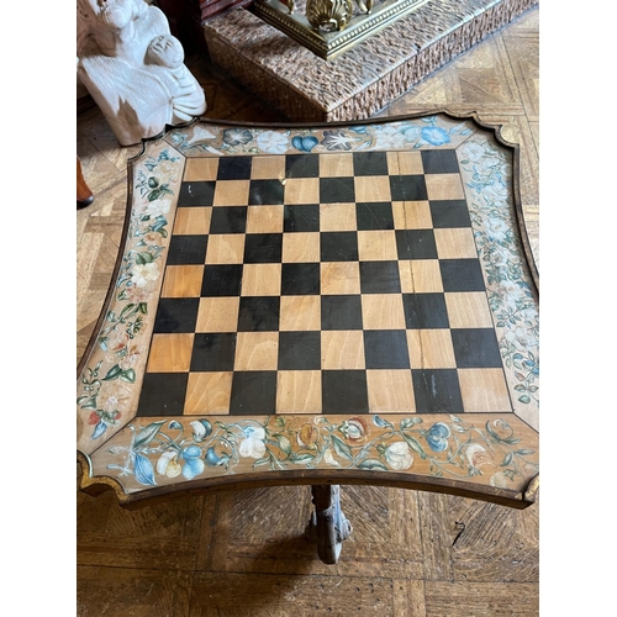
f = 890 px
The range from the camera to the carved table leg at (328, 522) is 129.8cm.
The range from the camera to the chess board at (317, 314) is 118.8cm.
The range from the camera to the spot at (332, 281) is 122.3cm.
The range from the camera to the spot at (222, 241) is 128.7cm.
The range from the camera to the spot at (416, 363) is 113.7cm.
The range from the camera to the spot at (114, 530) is 142.0cm.
